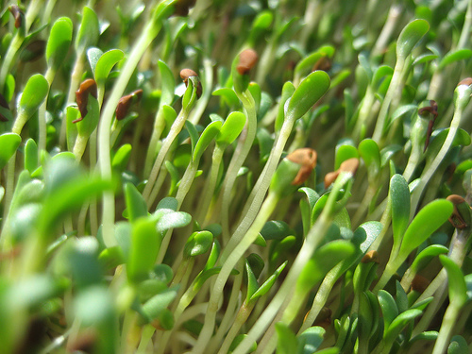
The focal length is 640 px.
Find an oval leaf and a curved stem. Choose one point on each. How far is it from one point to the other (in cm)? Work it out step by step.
Oval leaf: at (425, 225), depth ≈ 4.0 cm
Curved stem: at (108, 125), depth ≈ 4.1 cm
Gap in the image plane ≈ 2.1 cm
Depth gap = 4.1 - 4.0 = 0.1 cm
Straight-line distance = √(gap in the image plane² + depth gap²) = √(2.1² + 0.1²) = 2.1 cm
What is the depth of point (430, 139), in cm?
4.8
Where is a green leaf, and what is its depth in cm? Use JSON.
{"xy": [399, 206], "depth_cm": 4.1}
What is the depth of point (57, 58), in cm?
4.7
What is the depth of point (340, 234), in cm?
4.0
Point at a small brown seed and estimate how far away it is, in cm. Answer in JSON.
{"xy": [84, 96], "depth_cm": 4.2}
